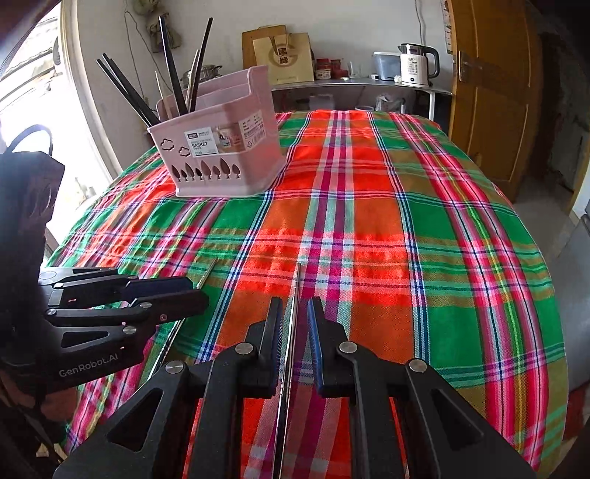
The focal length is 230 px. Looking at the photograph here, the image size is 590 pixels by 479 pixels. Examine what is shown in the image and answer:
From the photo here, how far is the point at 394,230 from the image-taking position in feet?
0.580

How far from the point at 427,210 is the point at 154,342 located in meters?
0.260

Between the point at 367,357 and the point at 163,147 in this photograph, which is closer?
the point at 367,357

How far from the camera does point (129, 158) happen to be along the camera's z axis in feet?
3.564

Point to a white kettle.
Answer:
(419, 65)

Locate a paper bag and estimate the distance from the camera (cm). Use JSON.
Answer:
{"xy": [288, 55], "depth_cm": 91.8}

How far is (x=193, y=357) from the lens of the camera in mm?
129

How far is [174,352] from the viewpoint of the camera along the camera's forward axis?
0.432 ft

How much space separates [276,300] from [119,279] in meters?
0.119

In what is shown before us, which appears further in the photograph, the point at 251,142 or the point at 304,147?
the point at 304,147

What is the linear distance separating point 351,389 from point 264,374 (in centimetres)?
3.0

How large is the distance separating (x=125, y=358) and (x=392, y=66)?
4.850ft

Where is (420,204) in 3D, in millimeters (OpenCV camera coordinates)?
(123, -41, 193)

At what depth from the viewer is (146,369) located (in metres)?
0.121

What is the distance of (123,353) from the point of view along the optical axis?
0.073 m

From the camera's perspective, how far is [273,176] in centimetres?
26.2

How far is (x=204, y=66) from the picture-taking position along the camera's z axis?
38.47 inches

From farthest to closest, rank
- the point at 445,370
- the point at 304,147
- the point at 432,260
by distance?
the point at 304,147
the point at 432,260
the point at 445,370

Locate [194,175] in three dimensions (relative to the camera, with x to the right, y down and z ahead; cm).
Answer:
(-12.4, -9.0, 25.5)

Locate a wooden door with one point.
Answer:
(494,92)
